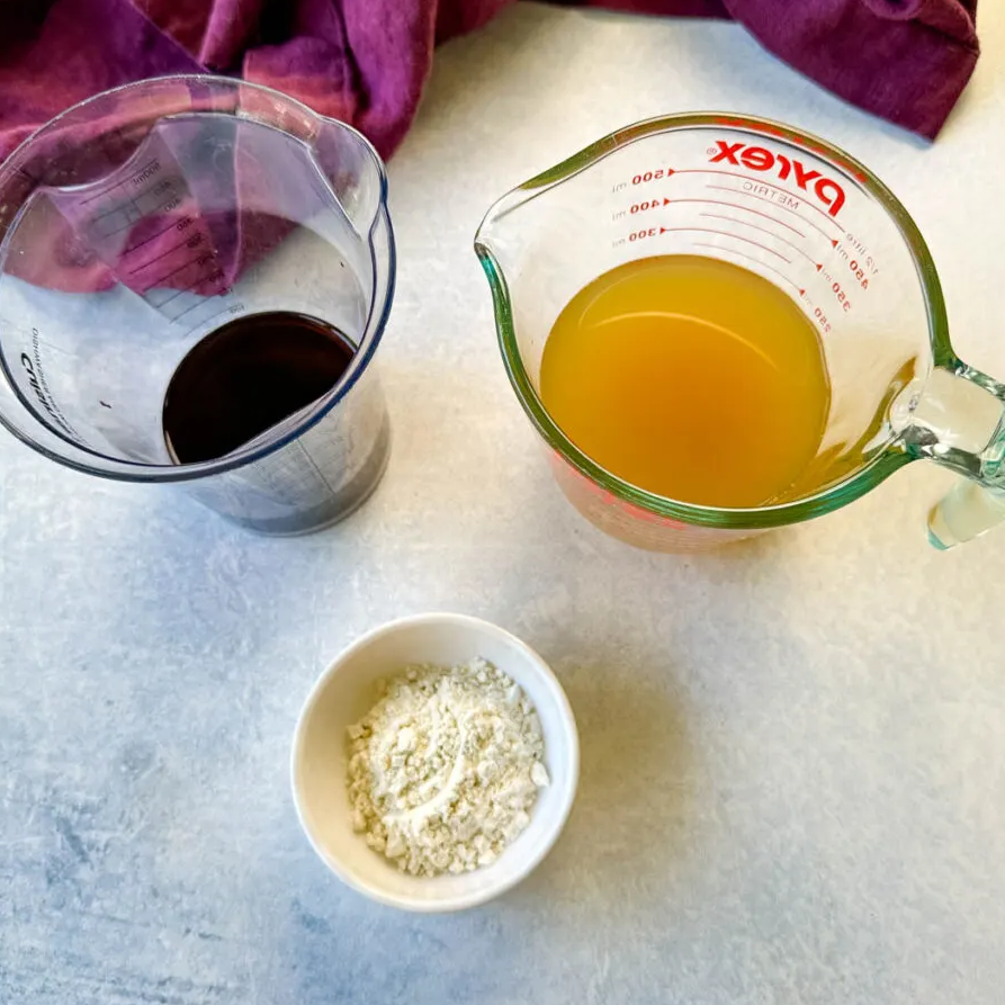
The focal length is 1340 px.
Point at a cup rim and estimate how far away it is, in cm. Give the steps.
Pixel: (616, 482)
Opposite edges: (484, 215), (909, 457)
Span in the image = sqrt((909 - 484)**2 + (457 - 215)**2) = 489 px
Real span ~ 12.4 cm
Distance from the camera = focal length * real span / span in the image = 1340 * 12.4 / 489 = 34.0 cm
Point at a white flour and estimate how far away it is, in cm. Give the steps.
Pixel: (446, 768)
Opposite edges: (404, 869), (487, 662)
Span in the image = sqrt((487 - 404)**2 + (869 - 662)**2) = 223 px
Real span ~ 6.3 cm
Distance from the camera = focal length * real span / span in the image = 1340 * 6.3 / 223 = 37.9 cm
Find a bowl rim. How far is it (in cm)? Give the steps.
Pixel: (550, 697)
Opposite edges: (421, 912), (458, 615)
Span in the image = sqrt((458 - 421)**2 + (912 - 615)**2) = 299 px
Real span ~ 8.3 cm
Distance from the camera = focal length * real span / span in the image = 1340 * 8.3 / 299 = 37.2 cm
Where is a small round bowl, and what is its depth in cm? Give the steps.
Pixel: (358, 699)
Opposite edges: (378, 900), (470, 619)
Span in the image = sqrt((470 - 378)**2 + (900 - 619)**2) = 296 px
Real span ~ 8.4 cm
Distance from the camera = focal length * real span / span in the image = 1340 * 8.4 / 296 = 38.0 cm
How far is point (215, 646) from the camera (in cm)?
41.3
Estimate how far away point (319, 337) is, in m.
0.412
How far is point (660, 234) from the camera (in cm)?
39.9
